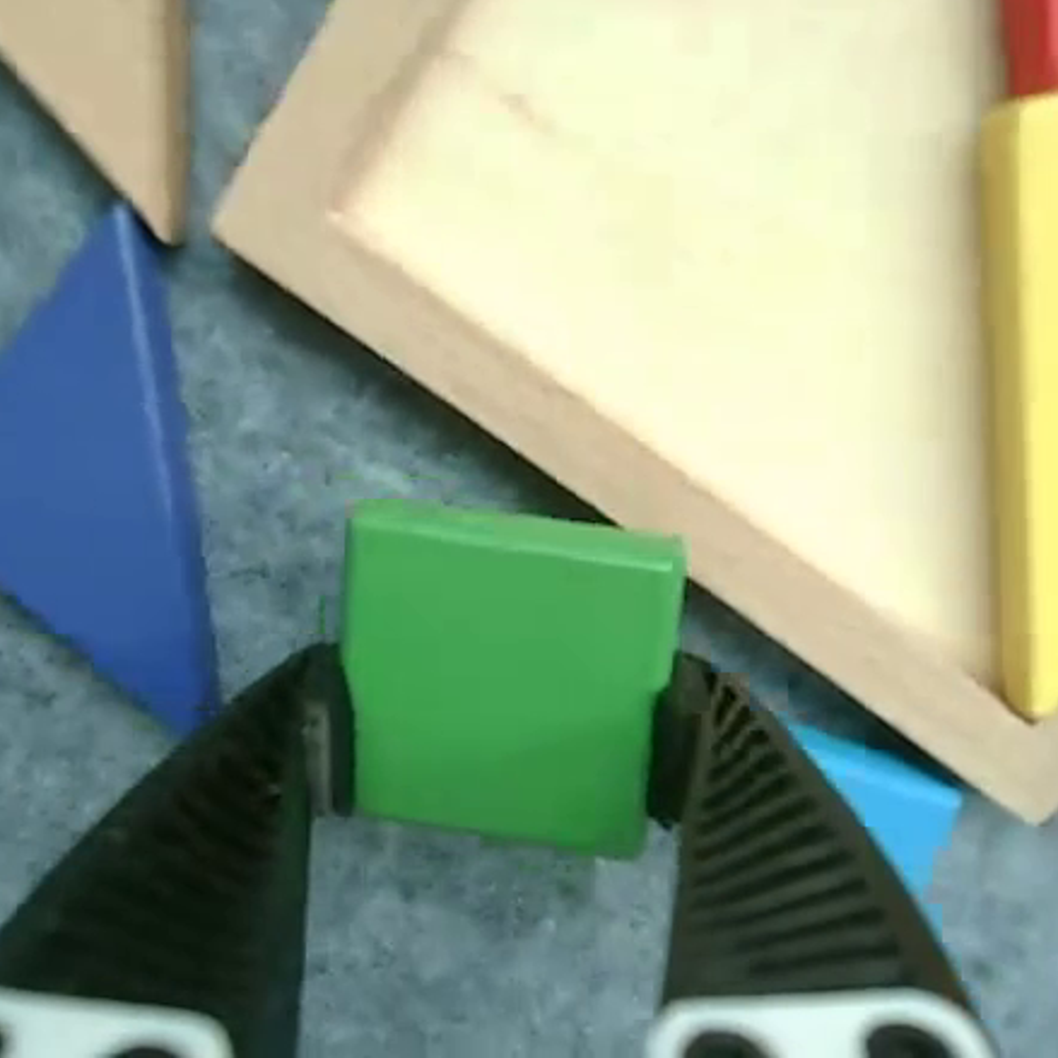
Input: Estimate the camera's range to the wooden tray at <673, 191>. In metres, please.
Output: I'd estimate 0.121 metres.
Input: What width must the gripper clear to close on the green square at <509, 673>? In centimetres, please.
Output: That'd be about 3.4 centimetres.
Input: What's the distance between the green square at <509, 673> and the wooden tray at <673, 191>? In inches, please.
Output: ~2.2 inches
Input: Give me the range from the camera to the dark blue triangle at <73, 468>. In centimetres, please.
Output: The camera is 12.6 centimetres from the dark blue triangle at <73, 468>.
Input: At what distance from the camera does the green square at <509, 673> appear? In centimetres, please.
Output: Around 11.5 centimetres.
